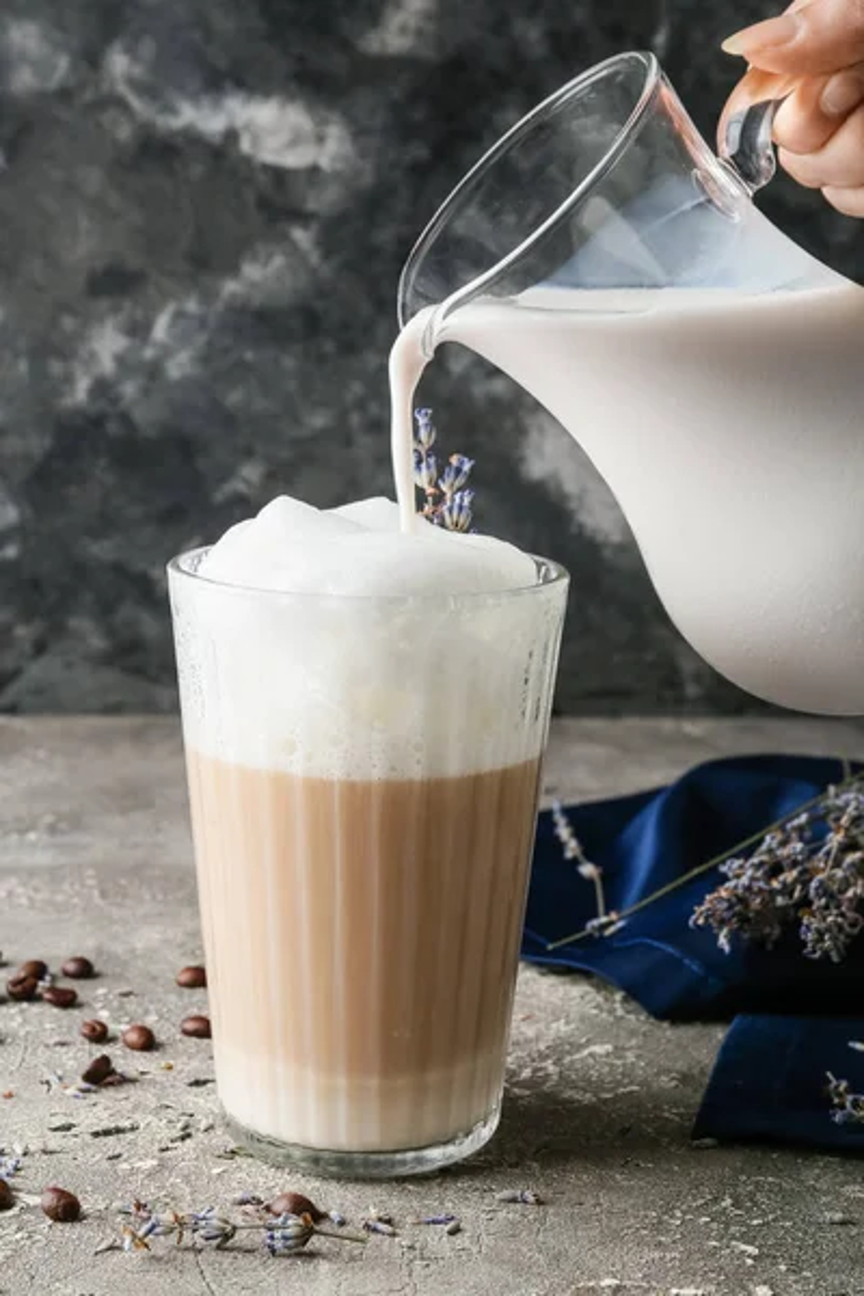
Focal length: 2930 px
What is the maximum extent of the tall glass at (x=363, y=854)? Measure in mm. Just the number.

123

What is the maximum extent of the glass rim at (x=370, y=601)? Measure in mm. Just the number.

87

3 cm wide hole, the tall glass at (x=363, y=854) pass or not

no

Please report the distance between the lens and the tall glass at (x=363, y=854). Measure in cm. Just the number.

62.0

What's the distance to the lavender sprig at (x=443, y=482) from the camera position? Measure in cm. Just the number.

66.3

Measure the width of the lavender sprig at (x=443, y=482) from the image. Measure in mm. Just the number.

13

